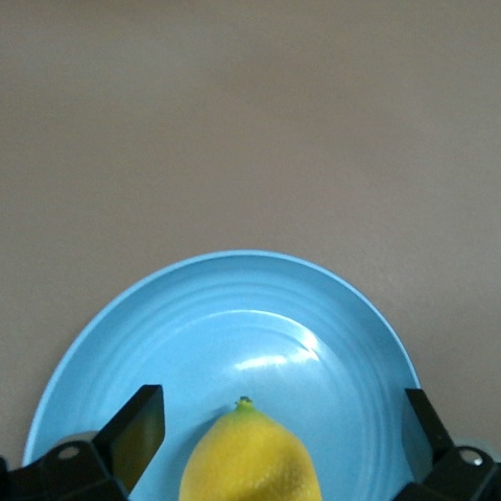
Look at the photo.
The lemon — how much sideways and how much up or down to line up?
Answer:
Left 14 millimetres / down 19 millimetres.
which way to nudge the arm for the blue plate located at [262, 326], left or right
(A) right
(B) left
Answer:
B
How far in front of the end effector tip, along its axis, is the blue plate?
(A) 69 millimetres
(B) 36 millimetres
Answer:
A
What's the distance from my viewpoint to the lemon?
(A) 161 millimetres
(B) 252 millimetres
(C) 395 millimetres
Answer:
A
